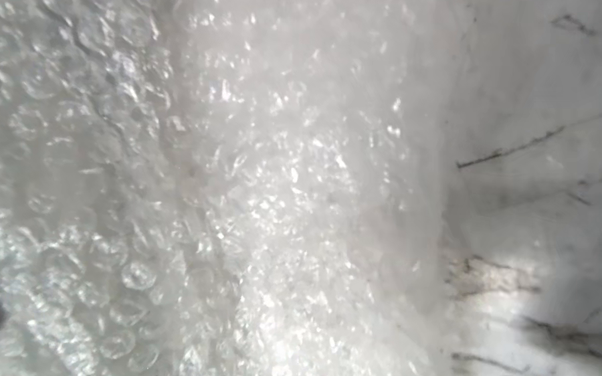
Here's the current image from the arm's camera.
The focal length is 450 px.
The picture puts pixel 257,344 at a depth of 6.3 inches.
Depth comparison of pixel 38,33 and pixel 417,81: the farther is pixel 38,33.
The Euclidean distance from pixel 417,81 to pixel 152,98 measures 3.3 inches.
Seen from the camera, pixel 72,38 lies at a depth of 5.3 inches.
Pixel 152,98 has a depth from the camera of 5.7 inches.
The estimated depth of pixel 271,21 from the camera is 4.6 inches.
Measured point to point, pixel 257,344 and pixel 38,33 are 4.3 inches apart.
